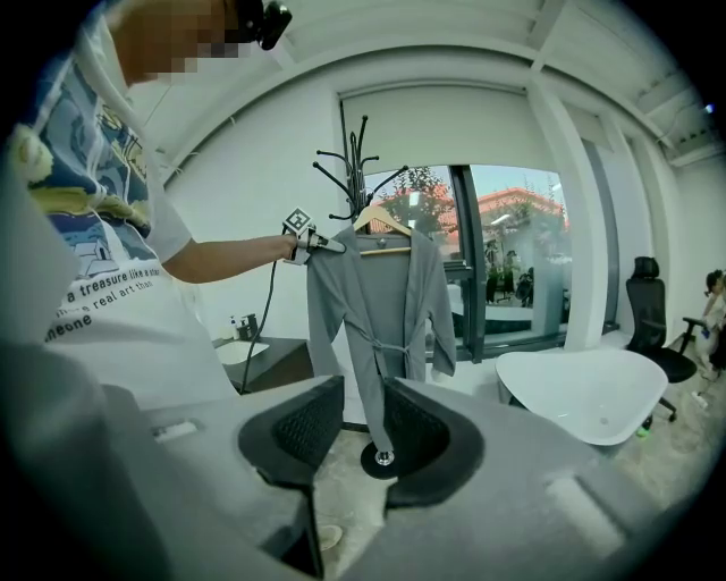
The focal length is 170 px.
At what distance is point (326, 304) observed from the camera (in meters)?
0.516

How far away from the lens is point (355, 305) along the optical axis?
51.5cm

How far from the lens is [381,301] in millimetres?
551

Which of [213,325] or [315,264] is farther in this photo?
[213,325]

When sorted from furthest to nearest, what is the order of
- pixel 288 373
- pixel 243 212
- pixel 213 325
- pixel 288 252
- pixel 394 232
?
1. pixel 213 325
2. pixel 243 212
3. pixel 288 373
4. pixel 394 232
5. pixel 288 252

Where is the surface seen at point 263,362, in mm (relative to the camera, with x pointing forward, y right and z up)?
(713, -478, -346)

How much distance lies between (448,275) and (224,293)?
1.613 m

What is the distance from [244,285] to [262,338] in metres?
0.384

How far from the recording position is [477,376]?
881 mm

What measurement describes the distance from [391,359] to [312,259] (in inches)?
16.28

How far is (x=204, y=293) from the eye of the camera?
1160 millimetres

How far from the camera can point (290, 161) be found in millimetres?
873

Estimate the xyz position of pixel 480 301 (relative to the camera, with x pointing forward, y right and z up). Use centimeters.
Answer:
(95.3, 72.8, -7.0)

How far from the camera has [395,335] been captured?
55.4 centimetres

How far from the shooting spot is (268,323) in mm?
1024

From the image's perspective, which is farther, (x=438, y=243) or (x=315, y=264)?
(x=438, y=243)

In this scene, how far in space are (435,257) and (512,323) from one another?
3.437 feet

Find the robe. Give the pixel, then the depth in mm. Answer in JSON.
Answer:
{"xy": [380, 305], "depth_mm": 550}
